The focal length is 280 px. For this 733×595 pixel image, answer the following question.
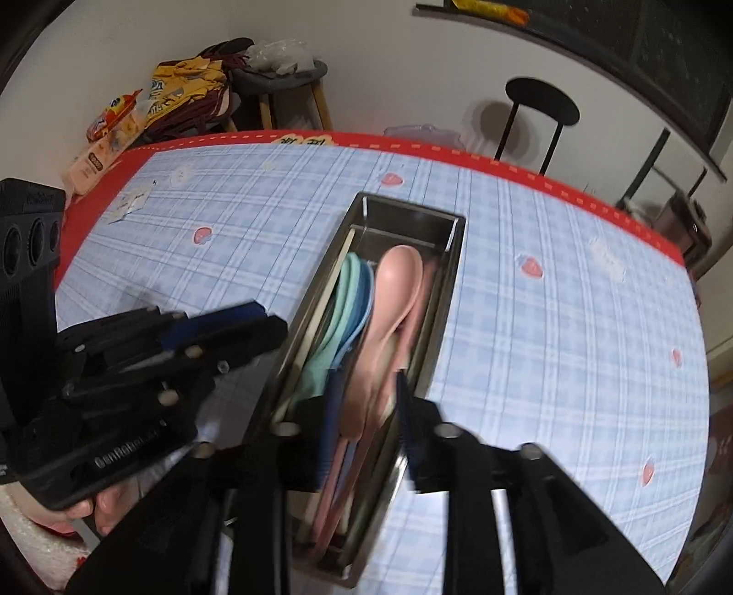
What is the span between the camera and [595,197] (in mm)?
882

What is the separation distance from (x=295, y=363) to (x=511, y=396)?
16.2cm

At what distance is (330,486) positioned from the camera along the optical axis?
0.155 m

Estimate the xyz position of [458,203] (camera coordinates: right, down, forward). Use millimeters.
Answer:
(102, -110, 281)

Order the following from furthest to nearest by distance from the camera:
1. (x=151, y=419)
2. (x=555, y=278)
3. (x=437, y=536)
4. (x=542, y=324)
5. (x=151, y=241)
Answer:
(x=151, y=241) > (x=555, y=278) > (x=542, y=324) > (x=437, y=536) > (x=151, y=419)

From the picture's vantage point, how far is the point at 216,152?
1.177 feet

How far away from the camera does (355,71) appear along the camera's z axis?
0.778 meters

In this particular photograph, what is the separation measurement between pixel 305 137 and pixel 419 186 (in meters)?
0.195

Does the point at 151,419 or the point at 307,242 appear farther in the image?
the point at 307,242

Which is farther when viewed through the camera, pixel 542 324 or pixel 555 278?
pixel 555 278

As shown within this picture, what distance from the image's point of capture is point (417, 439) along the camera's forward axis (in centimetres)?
7.9

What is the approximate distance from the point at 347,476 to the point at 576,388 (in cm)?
20.1

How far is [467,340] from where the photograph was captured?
0.212 meters

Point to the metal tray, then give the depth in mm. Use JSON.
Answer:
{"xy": [451, 256], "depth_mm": 202}

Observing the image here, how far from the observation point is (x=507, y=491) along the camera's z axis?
6.2cm

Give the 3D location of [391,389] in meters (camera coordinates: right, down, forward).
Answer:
(0.017, 0.054, 0.174)

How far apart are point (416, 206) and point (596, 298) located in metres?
0.216

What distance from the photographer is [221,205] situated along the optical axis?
295 mm
